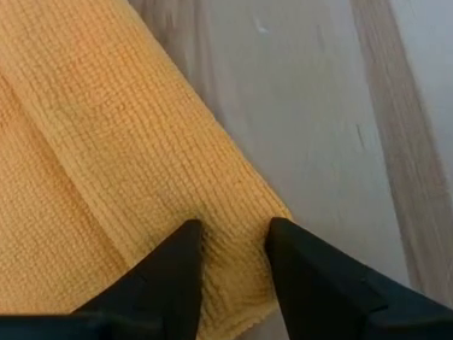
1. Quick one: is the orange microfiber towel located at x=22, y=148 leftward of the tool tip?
Yep.
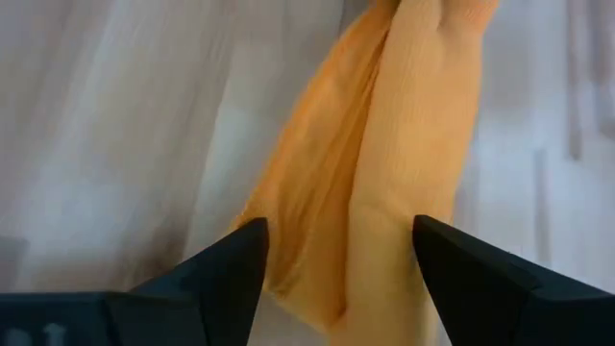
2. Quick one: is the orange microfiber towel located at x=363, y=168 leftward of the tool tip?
Nope.
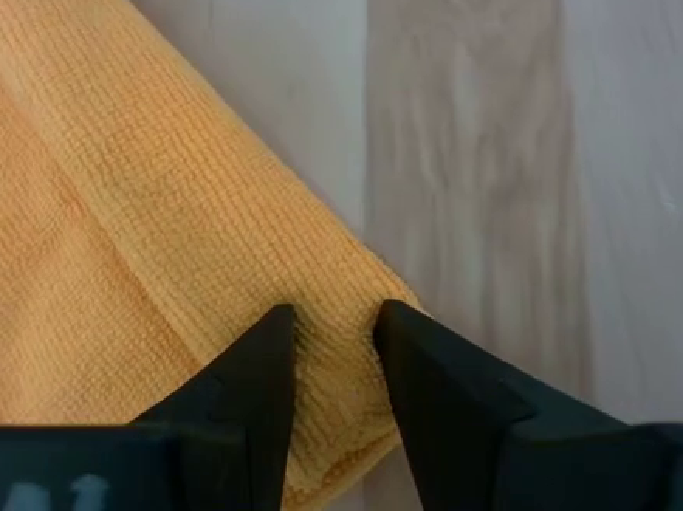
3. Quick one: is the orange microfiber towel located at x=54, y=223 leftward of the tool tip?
Yep.
